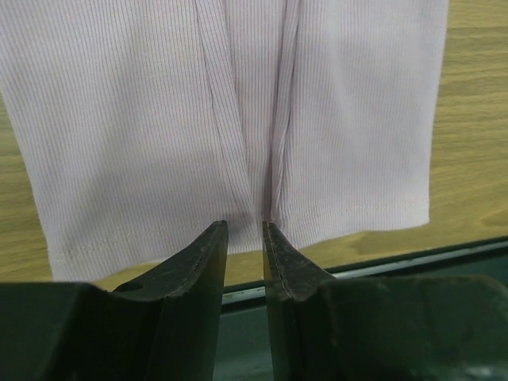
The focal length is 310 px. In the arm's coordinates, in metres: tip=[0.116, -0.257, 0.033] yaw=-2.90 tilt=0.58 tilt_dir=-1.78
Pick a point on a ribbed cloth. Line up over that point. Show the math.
Ribbed cloth: at (168, 117)
Where the gripper would land: (235, 213)
Offset right in the image: about -0.029 m
Offset up in the image: about 0.051 m
Image right, in the arm's axes = (cos(yaw), sin(yaw)) = (cos(-2.90), sin(-2.90)) = (-0.971, -0.239)
Image up, in the arm's axes = (-sin(yaw), cos(yaw)) = (0.239, -0.971)
Move = offset right * image right + offset up * image up = -0.029 * (-0.971, -0.239) + 0.051 * (0.239, -0.971) = (0.040, -0.043) m
Goal = tip + move = (0.116, -0.257) + (0.040, -0.043) = (0.156, -0.300) m
Distance to move = sqrt(0.040^2 + (-0.043)^2) = 0.059 m
Lined up before moving (within 0.02 m)? 0.059 >= 0.02, so no
